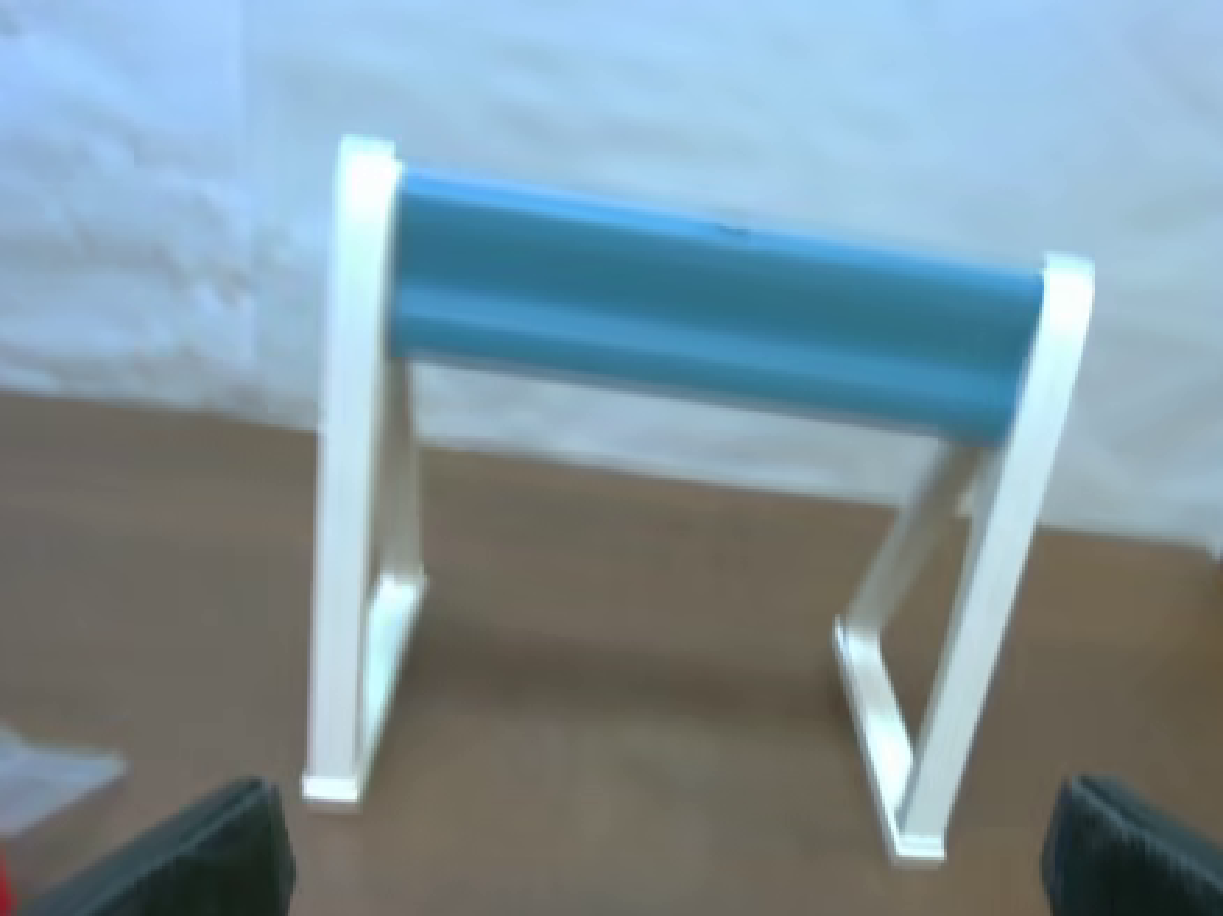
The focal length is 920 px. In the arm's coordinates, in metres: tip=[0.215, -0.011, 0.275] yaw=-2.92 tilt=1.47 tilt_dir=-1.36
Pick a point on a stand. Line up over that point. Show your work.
Stand: pixel (699, 294)
Spot straight below the gripper: below the picture
Error right in the picture ~ 0.015 m
Error up in the picture ~ 0.281 m
Picture right, in the arm's axes = (cos(yaw), sin(yaw)) = (cos(-2.92), sin(-2.92)) = (-0.976, -0.220)
Picture up, in the arm's axes = (-sin(yaw), cos(yaw)) = (0.220, -0.976)
Move = error right * picture right + error up * picture up = 0.015 * (-0.976, -0.220) + 0.281 * (0.220, -0.976) = (0.047, -0.278) m
Target = tip + move = (0.215, -0.011) + (0.047, -0.278) = (0.262, -0.289) m
Distance to move = sqrt(0.047**2 + (-0.278)**2) = 0.282 m
Already lined up (within 0.02 m)? 0.282 >= 0.02, so no
